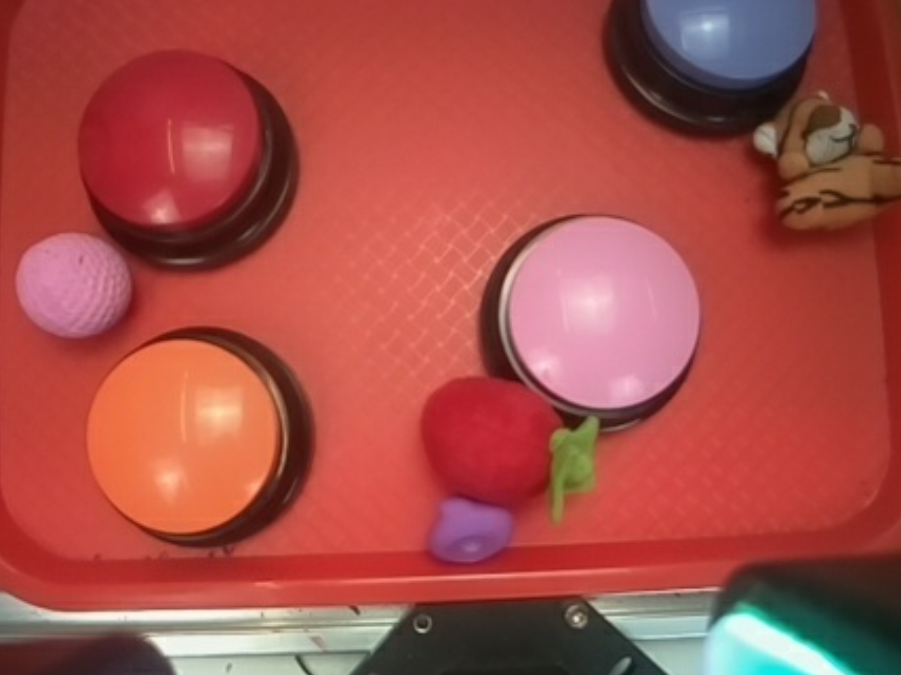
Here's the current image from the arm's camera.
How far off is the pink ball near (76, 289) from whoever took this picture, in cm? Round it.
25 cm

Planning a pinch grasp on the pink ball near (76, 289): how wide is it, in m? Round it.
0.04 m

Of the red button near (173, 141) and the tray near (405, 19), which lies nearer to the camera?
The red button

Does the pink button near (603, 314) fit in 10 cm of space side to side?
Yes

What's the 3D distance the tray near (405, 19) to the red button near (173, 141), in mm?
115 mm

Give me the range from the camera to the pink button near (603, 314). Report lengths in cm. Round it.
25 cm

